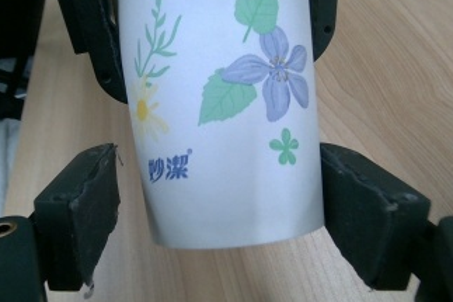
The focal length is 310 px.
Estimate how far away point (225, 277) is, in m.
0.16
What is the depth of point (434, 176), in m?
0.17
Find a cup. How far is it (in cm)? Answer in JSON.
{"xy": [216, 41], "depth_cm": 6.2}
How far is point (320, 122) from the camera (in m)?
0.21
